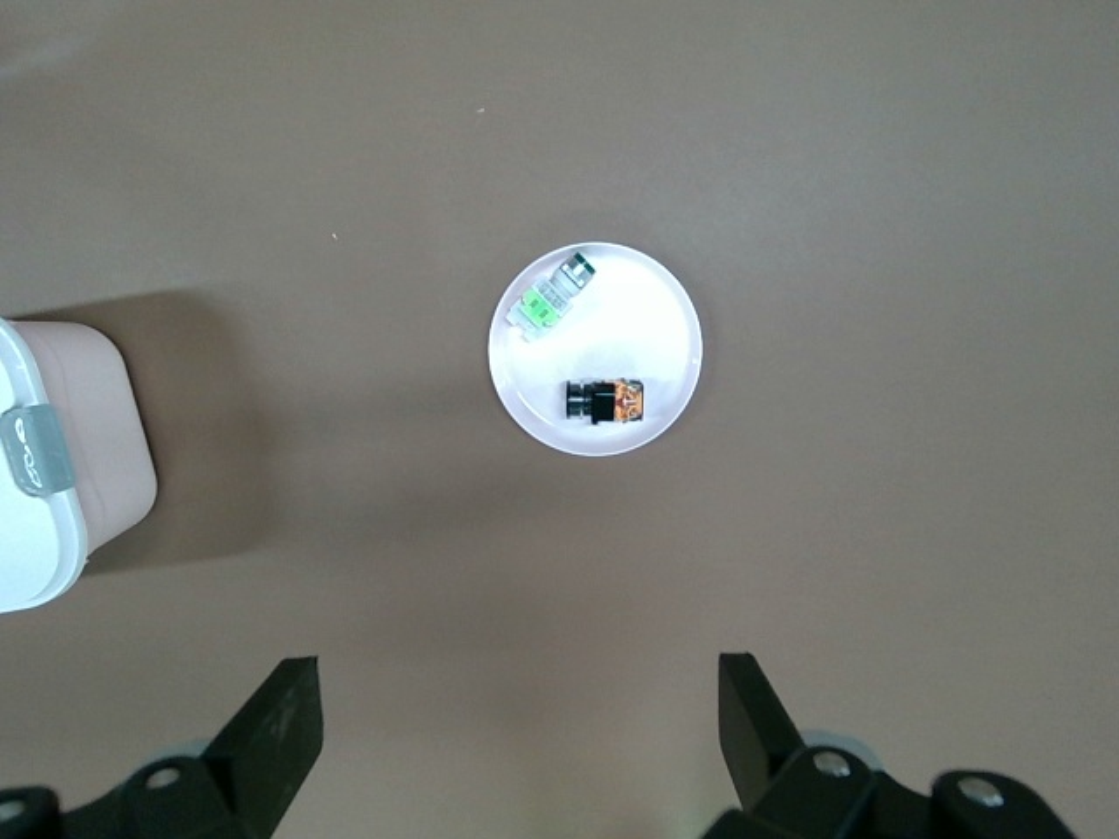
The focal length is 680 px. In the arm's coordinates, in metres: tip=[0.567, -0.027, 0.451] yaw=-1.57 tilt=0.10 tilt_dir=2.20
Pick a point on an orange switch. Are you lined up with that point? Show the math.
Orange switch: at (607, 402)
Spot straight below the gripper: (587, 403)
Error right in the picture ≈ 0.017 m
Error up in the picture ≈ 0.001 m
Picture right, in the arm's axes = (cos(yaw), sin(yaw)) = (cos(-1.57), sin(-1.57)) = (0.001, -1.000)
Picture up, in the arm's axes = (-sin(yaw), cos(yaw)) = (1.000, 0.001)
Move = error right · picture right + error up · picture up = 0.017 · (0.001, -1.000) + 0.001 · (1.000, 0.001) = (0.001, -0.017) m
New position = tip + move = (0.567, -0.027) + (0.001, -0.017) = (0.568, -0.044) m
Length of the move = √(0.001² + (-0.017)²) = 0.017 m
Lined up (within 0.02 m)? 0.017 < 0.02, so yes
